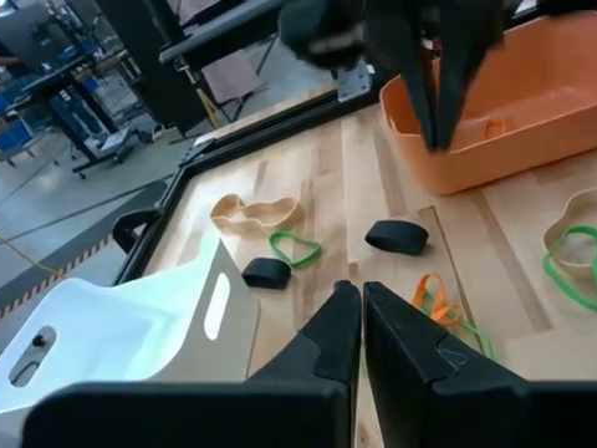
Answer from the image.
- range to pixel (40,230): 364.6 centimeters
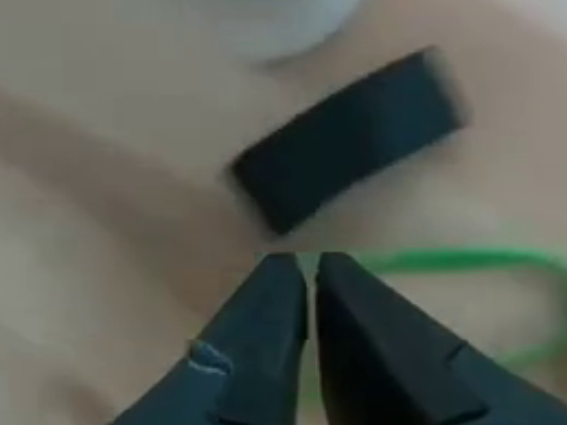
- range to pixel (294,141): 15.7 centimeters
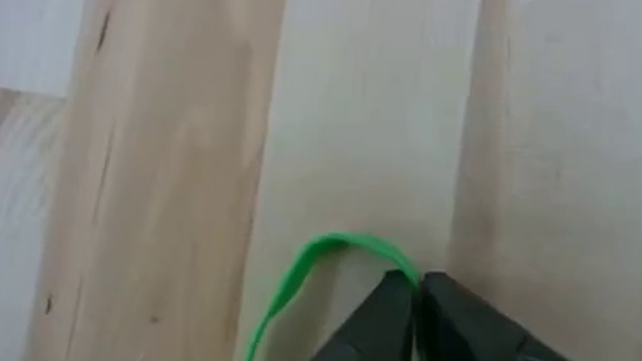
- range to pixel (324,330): 10.9 centimeters
